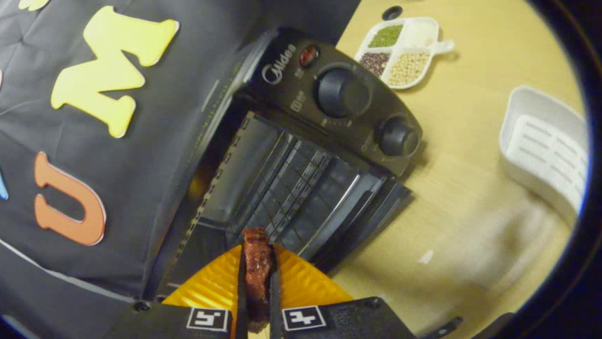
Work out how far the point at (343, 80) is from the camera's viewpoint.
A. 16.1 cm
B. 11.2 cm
B.
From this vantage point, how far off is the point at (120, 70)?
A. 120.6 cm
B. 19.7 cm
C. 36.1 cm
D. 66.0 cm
C.
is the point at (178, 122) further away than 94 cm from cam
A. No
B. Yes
A.
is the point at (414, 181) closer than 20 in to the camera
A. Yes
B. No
A.
